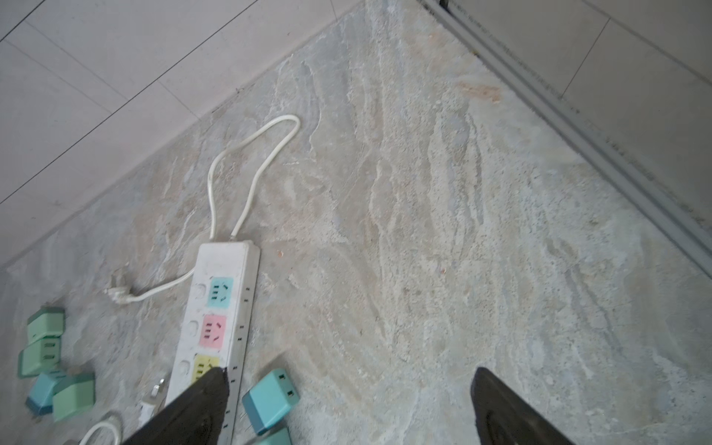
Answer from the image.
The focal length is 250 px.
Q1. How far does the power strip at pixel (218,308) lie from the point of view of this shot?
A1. 31.2 centimeters

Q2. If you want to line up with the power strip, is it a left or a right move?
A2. Left

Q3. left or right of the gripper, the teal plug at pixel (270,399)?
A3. Left

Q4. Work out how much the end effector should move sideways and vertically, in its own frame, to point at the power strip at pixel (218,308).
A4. Left by 16.0 centimeters and down by 12.7 centimeters

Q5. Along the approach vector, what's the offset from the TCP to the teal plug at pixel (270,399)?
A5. 10.0 centimeters

